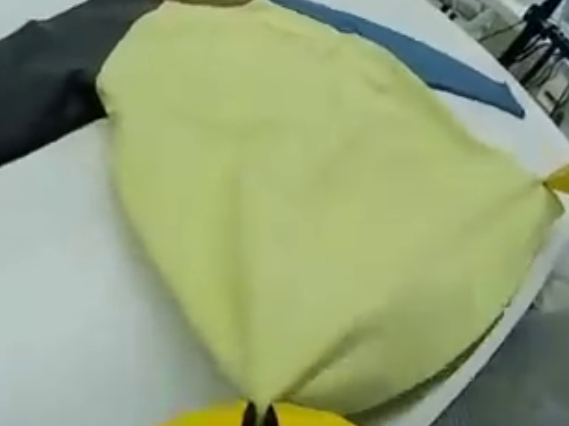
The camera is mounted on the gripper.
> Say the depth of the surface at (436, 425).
~0.194 metres
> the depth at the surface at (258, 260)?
~0.178 metres
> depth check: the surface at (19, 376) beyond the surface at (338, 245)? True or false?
false
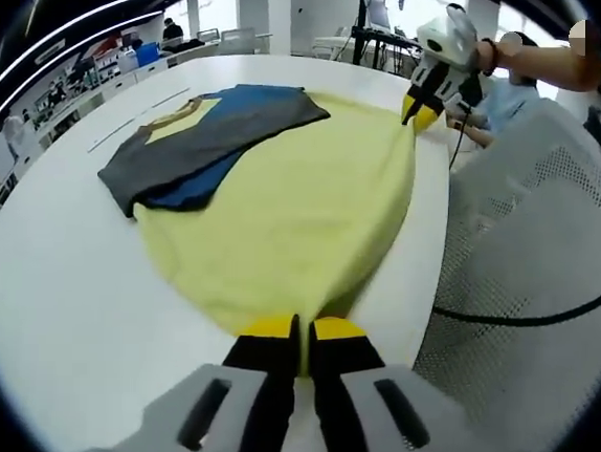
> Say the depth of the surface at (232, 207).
~0.171 metres
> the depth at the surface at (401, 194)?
~0.178 metres
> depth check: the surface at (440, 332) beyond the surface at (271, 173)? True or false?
false
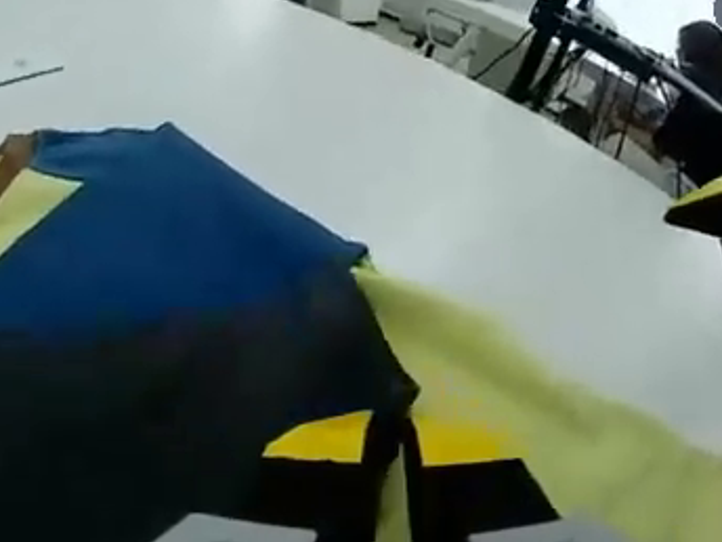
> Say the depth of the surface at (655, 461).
~0.153 metres
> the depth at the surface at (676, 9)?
~2.806 metres
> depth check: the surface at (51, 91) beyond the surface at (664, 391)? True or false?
true
